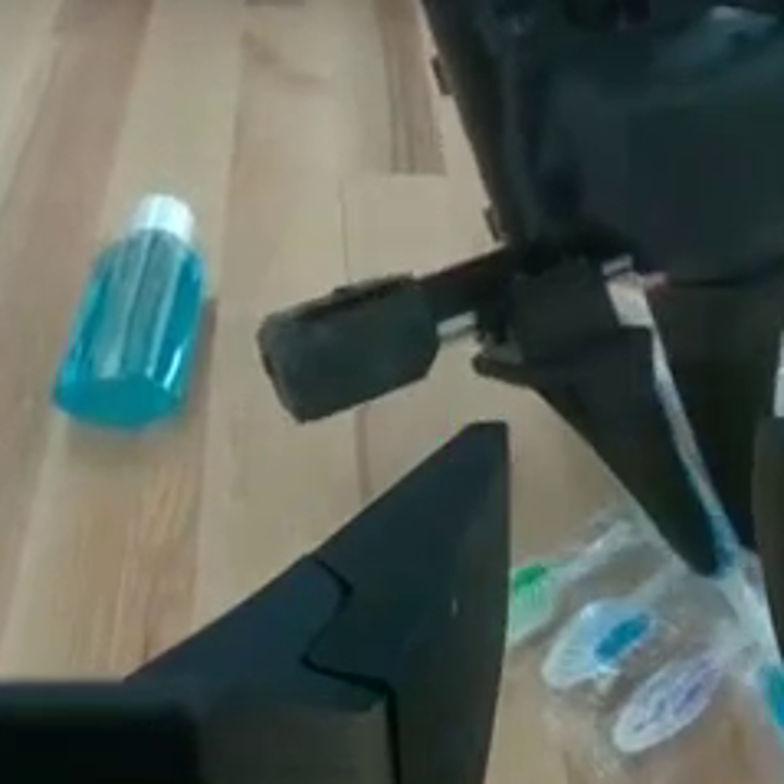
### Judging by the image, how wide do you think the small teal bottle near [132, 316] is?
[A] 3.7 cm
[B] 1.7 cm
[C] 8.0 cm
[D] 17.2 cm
A

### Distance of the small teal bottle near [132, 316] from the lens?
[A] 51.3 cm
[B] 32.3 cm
B

